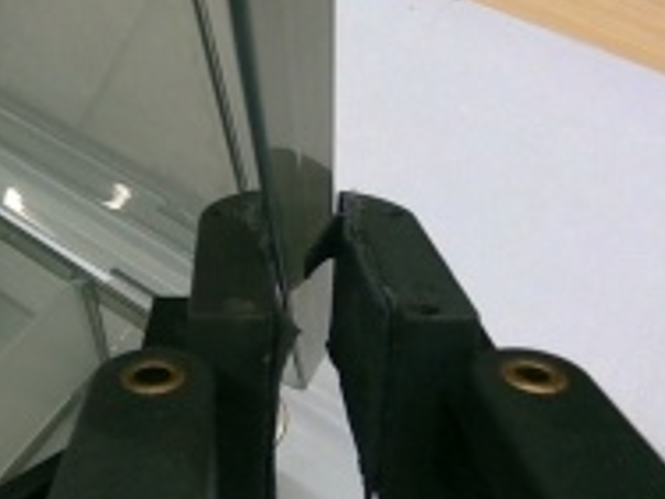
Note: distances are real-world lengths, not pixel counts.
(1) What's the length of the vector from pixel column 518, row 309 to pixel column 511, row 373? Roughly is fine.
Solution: The distance is about 15 centimetres.
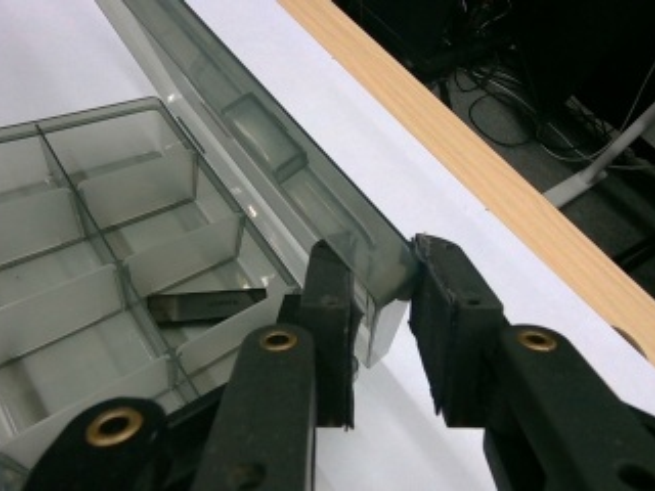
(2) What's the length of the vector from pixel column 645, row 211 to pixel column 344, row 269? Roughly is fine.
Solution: The distance is about 188 centimetres.
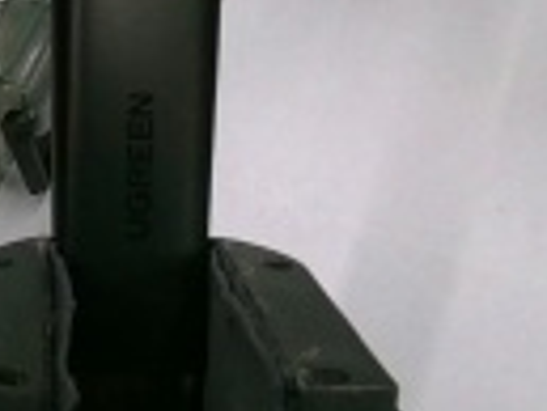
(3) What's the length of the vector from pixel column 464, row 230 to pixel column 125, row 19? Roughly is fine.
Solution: The distance is about 12 centimetres.
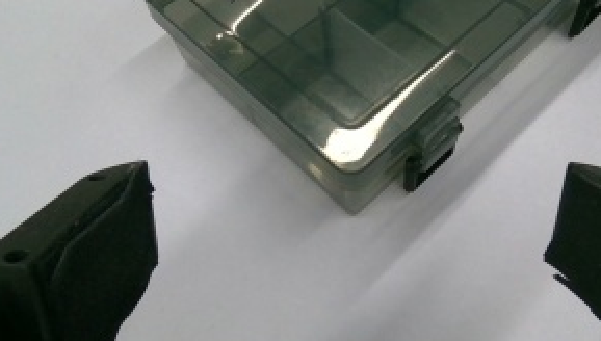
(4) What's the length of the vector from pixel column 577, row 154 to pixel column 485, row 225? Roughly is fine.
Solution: The distance is about 5 centimetres.
